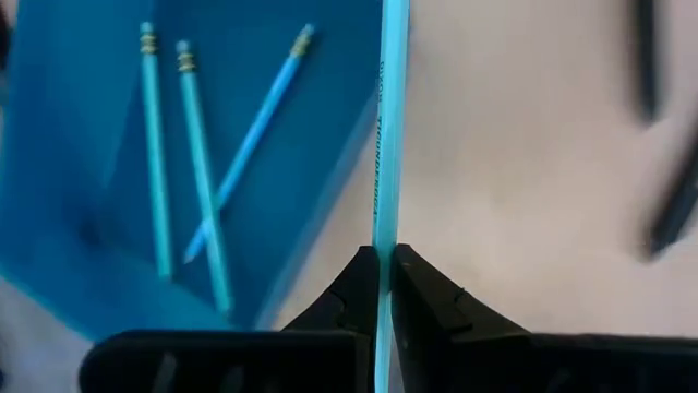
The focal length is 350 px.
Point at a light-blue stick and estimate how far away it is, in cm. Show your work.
Position in the image: (148, 48)
Edge pixels: (145, 23), (165, 278)
Size in the image = √((165 - 145)² + (278 - 23)²) = 256 px
True size ≈ 18.2 cm
Distance = focal length × true size / size in the image = 350 × 18.2 / 256 = 24.9 cm
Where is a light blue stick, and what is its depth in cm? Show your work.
Position in the image: (224, 296)
Edge pixels: (180, 42), (226, 313)
Size in the image = √((226 - 180)² + (313 - 42)²) = 275 px
True size ≈ 19.3 cm
Distance = focal length × true size / size in the image = 350 × 19.3 / 275 = 24.6 cm
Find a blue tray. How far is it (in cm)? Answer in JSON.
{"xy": [76, 236], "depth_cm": 27.2}
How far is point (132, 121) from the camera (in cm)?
25.7
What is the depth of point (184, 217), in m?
0.259
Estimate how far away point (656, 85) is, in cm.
16.2
